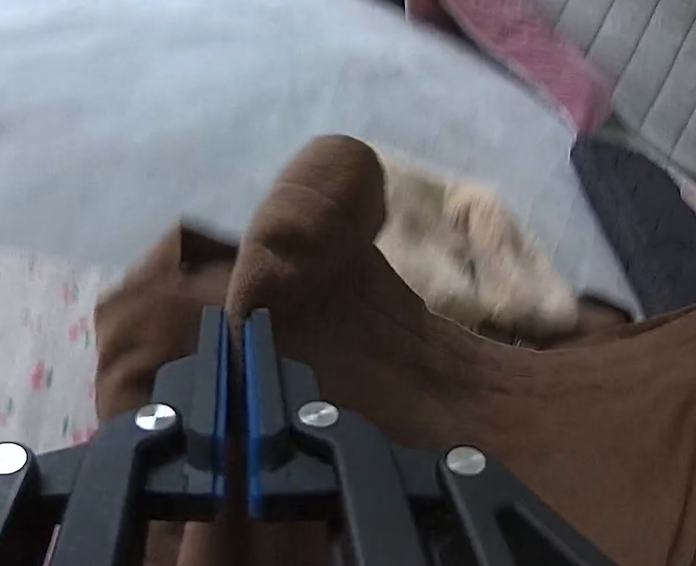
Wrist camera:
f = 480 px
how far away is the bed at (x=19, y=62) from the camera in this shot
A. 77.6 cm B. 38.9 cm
B
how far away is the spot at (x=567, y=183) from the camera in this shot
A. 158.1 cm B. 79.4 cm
B
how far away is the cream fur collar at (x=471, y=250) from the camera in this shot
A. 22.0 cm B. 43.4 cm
B
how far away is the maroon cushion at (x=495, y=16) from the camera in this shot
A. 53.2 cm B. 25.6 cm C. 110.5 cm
C
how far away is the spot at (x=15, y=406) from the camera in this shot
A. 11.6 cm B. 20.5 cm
B
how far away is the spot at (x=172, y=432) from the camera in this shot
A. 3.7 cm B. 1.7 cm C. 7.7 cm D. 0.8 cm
C
